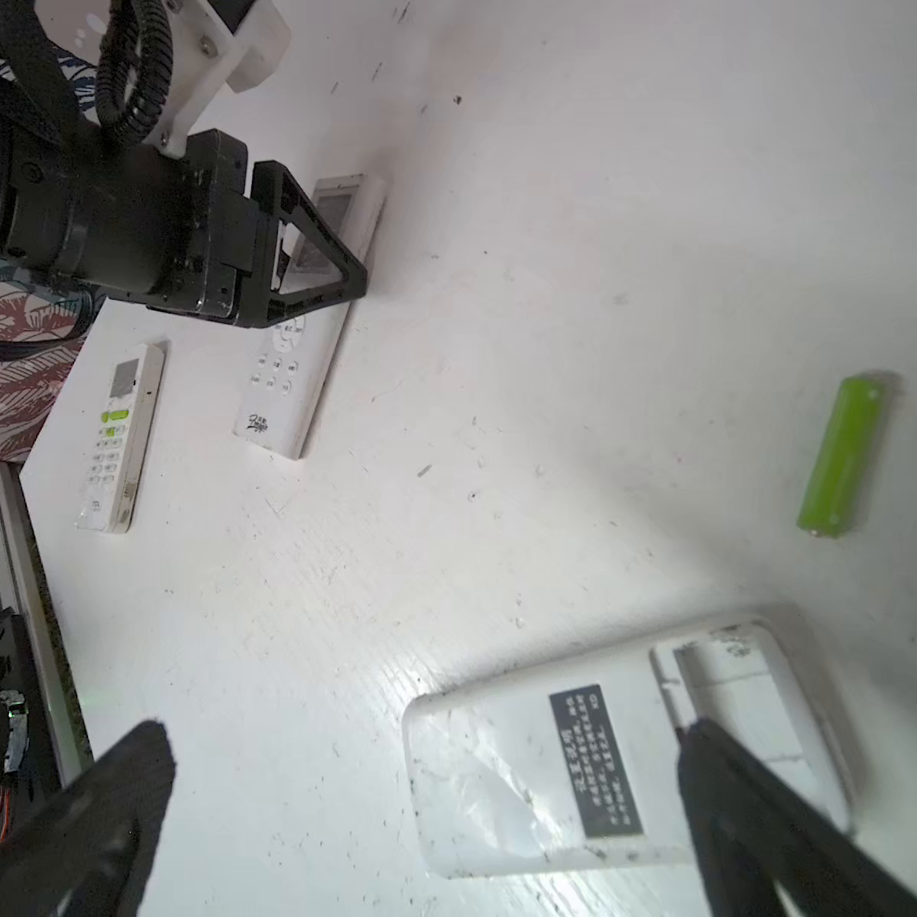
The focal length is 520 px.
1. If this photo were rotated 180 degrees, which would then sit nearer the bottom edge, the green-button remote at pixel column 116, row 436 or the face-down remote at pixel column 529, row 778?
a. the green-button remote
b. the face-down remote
a. the green-button remote
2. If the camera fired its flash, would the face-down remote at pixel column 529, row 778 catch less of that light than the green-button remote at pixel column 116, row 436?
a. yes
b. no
b. no
